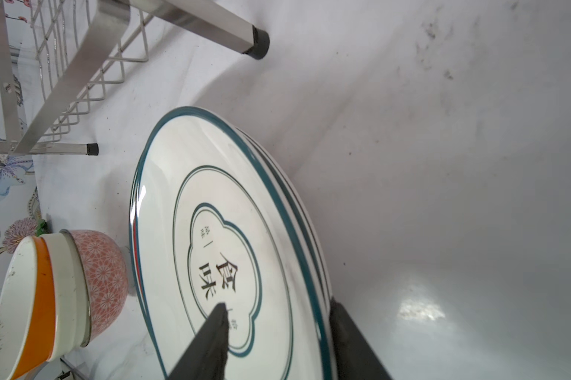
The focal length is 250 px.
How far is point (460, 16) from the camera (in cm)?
9.4
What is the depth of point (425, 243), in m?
0.109
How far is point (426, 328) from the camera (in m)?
0.111
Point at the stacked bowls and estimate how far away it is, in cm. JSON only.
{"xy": [55, 302], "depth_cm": 21.7}
